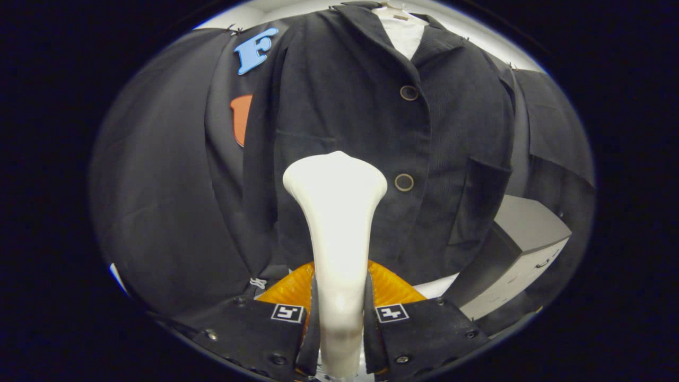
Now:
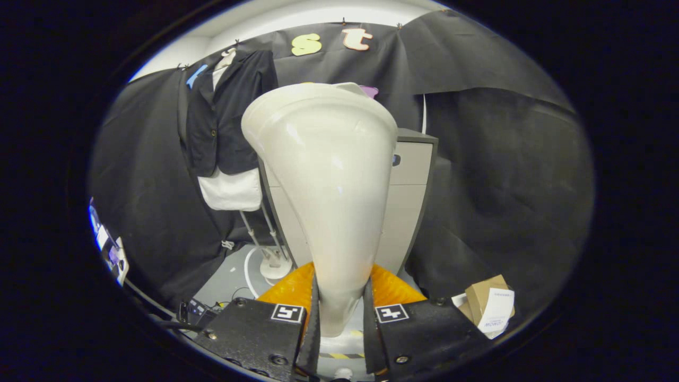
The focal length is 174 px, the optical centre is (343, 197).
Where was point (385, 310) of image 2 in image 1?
on the gripper
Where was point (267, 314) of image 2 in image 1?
on the gripper
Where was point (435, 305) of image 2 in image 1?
on the gripper
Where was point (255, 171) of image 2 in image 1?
hidden
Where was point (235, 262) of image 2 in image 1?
hidden
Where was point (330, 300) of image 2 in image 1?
moved
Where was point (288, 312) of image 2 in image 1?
on the gripper
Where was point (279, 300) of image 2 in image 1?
on the gripper
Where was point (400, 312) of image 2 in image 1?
on the gripper
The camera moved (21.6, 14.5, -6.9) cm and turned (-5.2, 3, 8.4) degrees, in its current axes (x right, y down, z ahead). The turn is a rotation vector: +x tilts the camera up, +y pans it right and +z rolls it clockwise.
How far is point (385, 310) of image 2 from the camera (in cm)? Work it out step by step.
Match in image 1: it moves with the camera, so can't triangulate
Depth by eye ≈ 6.3 cm
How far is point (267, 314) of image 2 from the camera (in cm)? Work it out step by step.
Match in image 1: it moves with the camera, so can't triangulate
Depth by eye ≈ 5.5 cm
